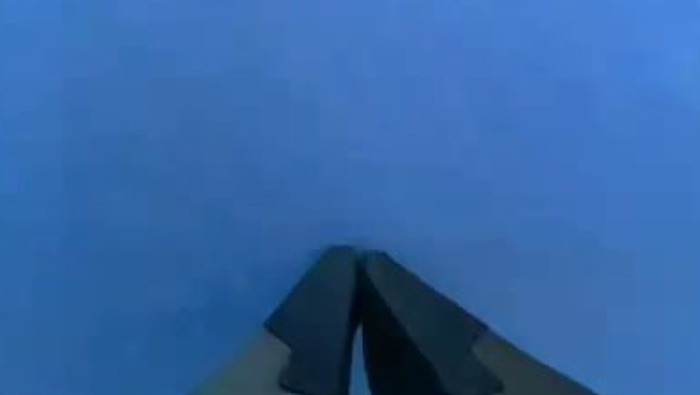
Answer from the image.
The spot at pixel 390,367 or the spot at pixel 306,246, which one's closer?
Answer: Between the spot at pixel 306,246 and the spot at pixel 390,367, the lens is nearest to the spot at pixel 390,367.
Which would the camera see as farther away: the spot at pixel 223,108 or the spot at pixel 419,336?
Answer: Of the pair the spot at pixel 223,108 and the spot at pixel 419,336, the one farther out is the spot at pixel 223,108.
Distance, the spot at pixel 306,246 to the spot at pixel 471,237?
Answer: As the crow flies, the spot at pixel 306,246 to the spot at pixel 471,237 is 34 millimeters.
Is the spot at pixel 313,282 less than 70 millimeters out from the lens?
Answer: No
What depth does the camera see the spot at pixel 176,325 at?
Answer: The camera is separated from the spot at pixel 176,325 by 100 millimeters.
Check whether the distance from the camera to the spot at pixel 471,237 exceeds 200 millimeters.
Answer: No
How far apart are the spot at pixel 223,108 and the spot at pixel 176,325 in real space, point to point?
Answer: Measured in 3D, the distance from the spot at pixel 223,108 to the spot at pixel 176,325 is 39 millimeters.
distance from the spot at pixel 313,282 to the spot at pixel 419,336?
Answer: In the real scene, the spot at pixel 313,282 and the spot at pixel 419,336 are separated by 22 millimeters, point to point.
